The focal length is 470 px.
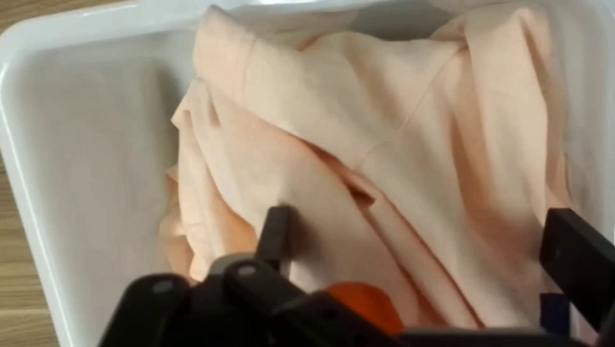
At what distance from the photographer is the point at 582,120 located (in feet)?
0.512

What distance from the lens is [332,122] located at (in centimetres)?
16.0

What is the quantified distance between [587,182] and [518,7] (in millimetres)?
65

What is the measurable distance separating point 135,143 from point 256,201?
0.164 metres

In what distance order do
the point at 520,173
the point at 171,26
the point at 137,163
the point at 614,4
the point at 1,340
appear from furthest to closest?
the point at 1,340 → the point at 137,163 → the point at 171,26 → the point at 520,173 → the point at 614,4

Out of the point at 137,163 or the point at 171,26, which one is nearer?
the point at 171,26

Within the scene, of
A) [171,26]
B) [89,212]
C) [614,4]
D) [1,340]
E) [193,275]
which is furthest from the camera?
[1,340]

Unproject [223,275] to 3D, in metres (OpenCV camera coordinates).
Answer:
(-0.020, 0.025, 0.116)

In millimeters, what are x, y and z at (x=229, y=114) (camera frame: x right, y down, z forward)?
(-29, -22, 177)

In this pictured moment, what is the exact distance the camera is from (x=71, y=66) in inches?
9.54

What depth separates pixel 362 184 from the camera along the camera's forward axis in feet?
0.532

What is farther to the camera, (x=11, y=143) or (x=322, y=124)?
(x=11, y=143)

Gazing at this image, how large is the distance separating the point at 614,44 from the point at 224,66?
124 mm

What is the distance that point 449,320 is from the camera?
0.159m

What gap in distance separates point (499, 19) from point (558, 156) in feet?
0.177

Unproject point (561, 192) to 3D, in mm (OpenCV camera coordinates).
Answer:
(93, 7, 169)

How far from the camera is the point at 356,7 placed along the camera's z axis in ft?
0.541

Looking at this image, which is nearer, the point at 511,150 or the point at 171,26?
the point at 511,150

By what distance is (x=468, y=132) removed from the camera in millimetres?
171

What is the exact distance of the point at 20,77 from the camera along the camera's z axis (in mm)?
226

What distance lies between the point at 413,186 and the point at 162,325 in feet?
0.305

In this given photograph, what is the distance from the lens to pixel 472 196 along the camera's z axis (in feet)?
0.554
